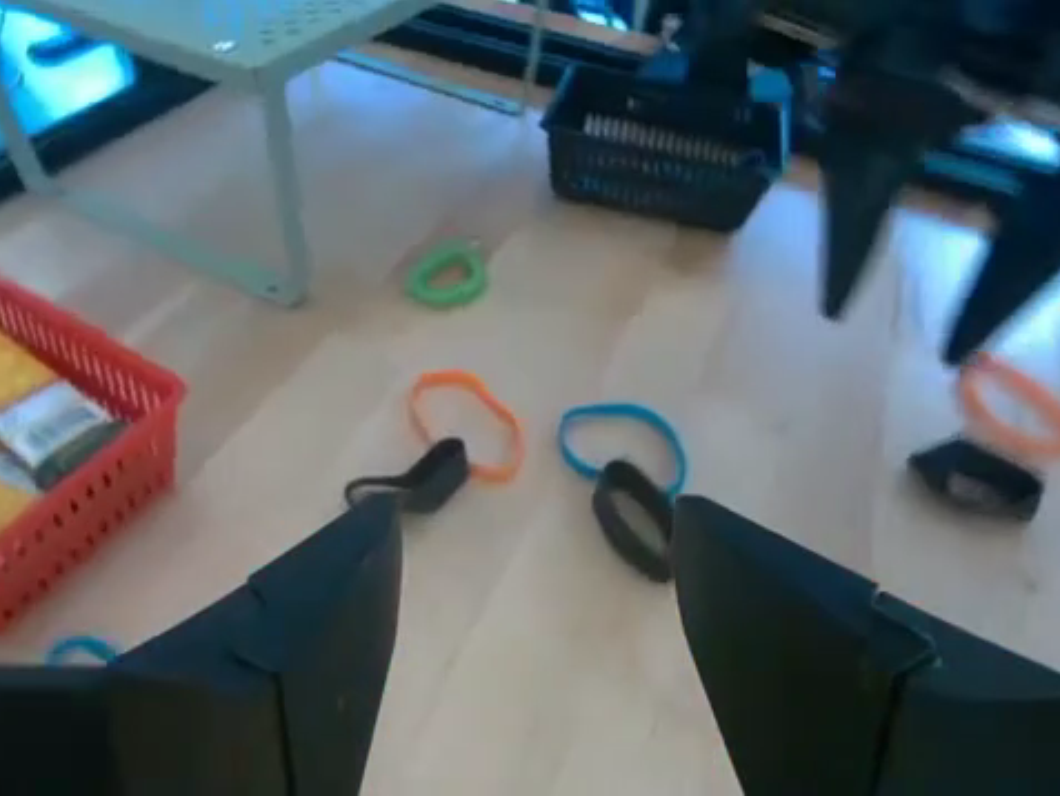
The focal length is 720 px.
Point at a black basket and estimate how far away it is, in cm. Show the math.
Location: (652, 154)
Opposite edges: (548, 130), (780, 171)
Span in the image = sqrt((780 - 548)^2 + (171 - 130)^2) = 236 px
Real span ≈ 14.4 cm
Distance = focal length * real span / span in the image = 720 * 14.4 / 236 = 43.9 cm
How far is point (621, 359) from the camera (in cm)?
38.9
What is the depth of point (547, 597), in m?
0.289
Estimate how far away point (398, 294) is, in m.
0.411
